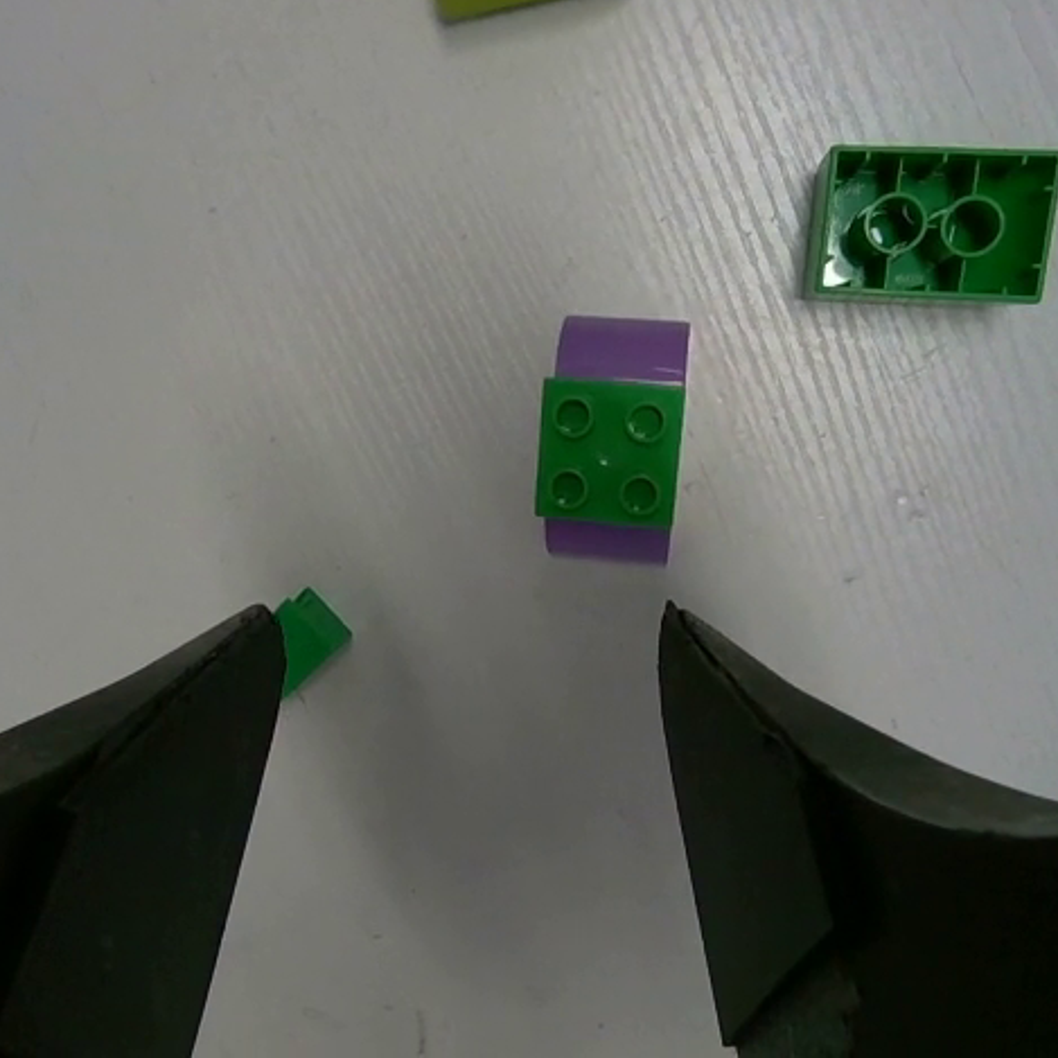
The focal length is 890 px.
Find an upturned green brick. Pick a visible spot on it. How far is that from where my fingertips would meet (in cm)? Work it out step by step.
Where the fingertips would meet: at (468, 628), depth: about 14.9 cm
Upturned green brick: at (935, 226), depth: about 19.4 cm
Forward = object depth - fingertip depth = 19.4 - 14.9 = 4.5 cm
Right of the fingertips: about 10.1 cm
Down from the fingertips: about -8.4 cm
Total distance = sqrt(forward^2 + right^2 + down^2) = sqrt(4.5^2 + 10.1^2 + (-8.4)^2) = 13.9 cm
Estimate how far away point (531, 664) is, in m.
0.25
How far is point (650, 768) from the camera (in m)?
0.25
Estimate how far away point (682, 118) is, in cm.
21.8
